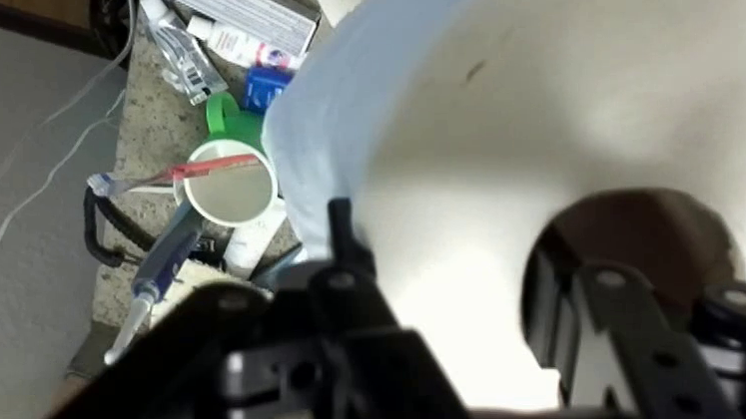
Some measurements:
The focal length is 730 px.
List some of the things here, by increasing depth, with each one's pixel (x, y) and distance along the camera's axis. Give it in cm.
white tube: [232, 44]; 60.5 cm
small blue container: [263, 86]; 61.1 cm
white tube: [248, 242]; 67.7 cm
toothbrush: [104, 185]; 69.3 cm

